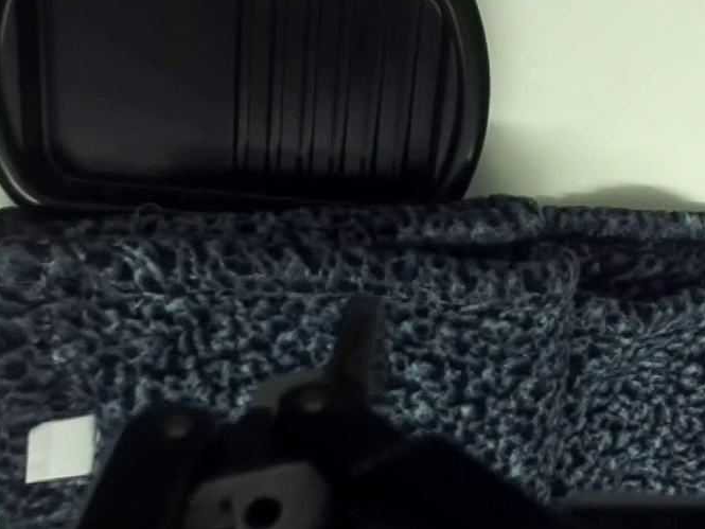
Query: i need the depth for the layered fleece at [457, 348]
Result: Roughly 39.6 centimetres from the viewpoint.
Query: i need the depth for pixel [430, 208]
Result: Roughly 41.4 centimetres from the viewpoint.
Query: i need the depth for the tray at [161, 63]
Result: Roughly 42.9 centimetres from the viewpoint.
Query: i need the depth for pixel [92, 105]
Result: Roughly 44.0 centimetres from the viewpoint.
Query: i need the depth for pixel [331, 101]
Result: Roughly 42.9 centimetres from the viewpoint.
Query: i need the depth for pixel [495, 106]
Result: Roughly 43.7 centimetres from the viewpoint.
